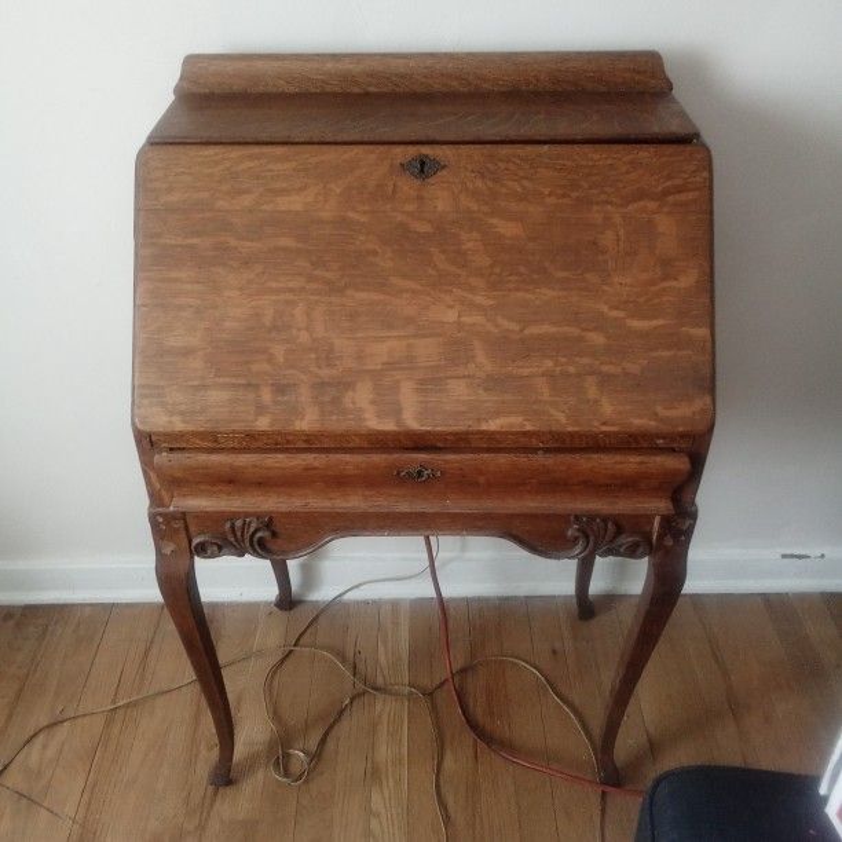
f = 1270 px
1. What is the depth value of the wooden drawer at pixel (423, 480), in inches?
66.2 in.
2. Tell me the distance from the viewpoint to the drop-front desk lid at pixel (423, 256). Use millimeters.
1661 mm.
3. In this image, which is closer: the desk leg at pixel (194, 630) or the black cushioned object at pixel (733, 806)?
The black cushioned object.
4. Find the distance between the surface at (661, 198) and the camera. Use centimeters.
166.7 cm.
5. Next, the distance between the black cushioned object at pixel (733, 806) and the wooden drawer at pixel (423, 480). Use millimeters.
558 mm.
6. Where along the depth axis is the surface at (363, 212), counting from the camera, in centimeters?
167.2 cm.
